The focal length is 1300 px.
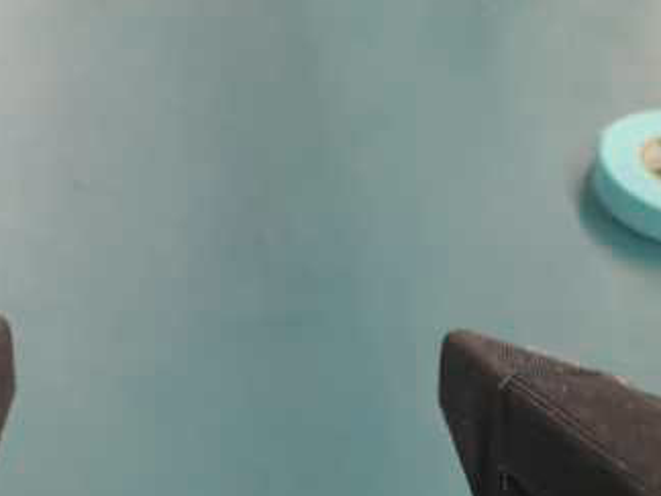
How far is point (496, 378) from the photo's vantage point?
0.461 feet

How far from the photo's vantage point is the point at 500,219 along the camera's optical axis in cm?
41.2

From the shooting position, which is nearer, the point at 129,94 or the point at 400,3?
the point at 129,94

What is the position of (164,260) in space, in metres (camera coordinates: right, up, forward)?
(-0.049, -0.004, 0.382)

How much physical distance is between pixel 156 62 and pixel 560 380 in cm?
34.0

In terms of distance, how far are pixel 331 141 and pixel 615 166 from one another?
9.0 cm

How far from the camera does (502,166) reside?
43.2 cm

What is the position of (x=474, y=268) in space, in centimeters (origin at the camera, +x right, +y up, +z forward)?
(4.3, -0.6, 39.4)

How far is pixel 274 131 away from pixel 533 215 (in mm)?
88

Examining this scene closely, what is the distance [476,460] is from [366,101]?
30.9 cm

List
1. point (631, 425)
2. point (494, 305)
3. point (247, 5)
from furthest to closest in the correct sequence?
1. point (247, 5)
2. point (494, 305)
3. point (631, 425)

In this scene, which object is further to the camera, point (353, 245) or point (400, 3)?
point (400, 3)

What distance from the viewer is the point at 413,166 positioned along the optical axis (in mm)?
427

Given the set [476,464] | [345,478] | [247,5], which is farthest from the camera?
[247,5]

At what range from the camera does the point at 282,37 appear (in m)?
0.474

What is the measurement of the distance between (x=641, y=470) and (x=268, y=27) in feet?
1.265

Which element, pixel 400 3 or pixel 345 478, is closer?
pixel 345 478

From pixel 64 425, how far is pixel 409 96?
0.183 meters

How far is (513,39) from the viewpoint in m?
0.487

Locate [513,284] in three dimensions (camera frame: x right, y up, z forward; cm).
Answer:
(5.4, -1.1, 39.1)

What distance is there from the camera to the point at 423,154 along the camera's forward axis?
43.2 cm

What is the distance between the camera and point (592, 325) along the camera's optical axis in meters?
0.382

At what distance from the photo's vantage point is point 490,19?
495 millimetres
